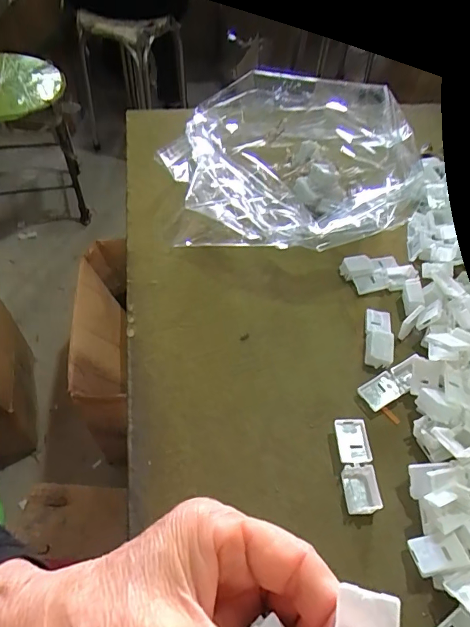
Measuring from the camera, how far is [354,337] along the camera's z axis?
13.20 inches

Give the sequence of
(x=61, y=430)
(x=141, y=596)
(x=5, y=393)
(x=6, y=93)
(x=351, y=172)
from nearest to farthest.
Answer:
(x=141, y=596)
(x=351, y=172)
(x=5, y=393)
(x=61, y=430)
(x=6, y=93)

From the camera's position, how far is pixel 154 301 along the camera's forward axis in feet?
1.144

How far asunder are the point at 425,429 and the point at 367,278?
0.145m

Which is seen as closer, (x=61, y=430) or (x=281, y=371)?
(x=281, y=371)

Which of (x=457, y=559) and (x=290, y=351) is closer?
(x=457, y=559)

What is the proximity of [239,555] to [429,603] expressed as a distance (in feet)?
0.467

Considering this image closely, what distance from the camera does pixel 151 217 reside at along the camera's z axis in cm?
42.4

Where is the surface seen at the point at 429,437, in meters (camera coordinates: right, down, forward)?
(0.125, 0.080, 0.271)

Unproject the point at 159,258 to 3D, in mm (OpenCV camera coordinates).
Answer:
(-69, -50, 384)

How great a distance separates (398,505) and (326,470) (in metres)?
0.046

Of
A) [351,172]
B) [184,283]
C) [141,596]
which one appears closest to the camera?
[141,596]

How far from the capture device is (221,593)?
15.9 cm

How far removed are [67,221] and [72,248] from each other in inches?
4.50

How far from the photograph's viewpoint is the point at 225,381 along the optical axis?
0.308m

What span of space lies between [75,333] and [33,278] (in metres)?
0.538

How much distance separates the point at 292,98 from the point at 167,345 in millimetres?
285

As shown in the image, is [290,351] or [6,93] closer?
[290,351]

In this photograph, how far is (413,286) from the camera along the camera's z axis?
1.159 ft

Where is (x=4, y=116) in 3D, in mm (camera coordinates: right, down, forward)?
(-586, -502, 1079)

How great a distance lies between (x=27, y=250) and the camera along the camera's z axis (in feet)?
4.619

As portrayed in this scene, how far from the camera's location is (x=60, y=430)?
3.452ft

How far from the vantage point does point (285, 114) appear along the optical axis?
1.457 feet
